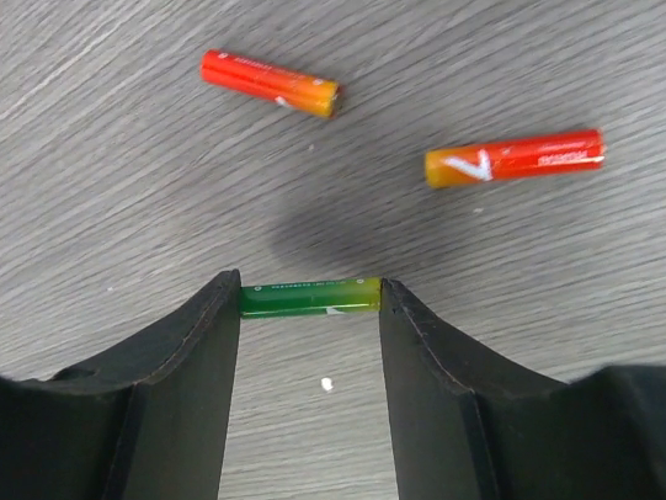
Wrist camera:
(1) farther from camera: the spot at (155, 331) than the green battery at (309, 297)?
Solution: no
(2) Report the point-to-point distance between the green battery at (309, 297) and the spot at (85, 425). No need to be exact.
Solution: about 10 cm
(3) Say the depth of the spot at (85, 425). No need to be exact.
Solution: about 5 cm
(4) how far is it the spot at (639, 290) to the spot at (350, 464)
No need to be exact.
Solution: about 11 cm
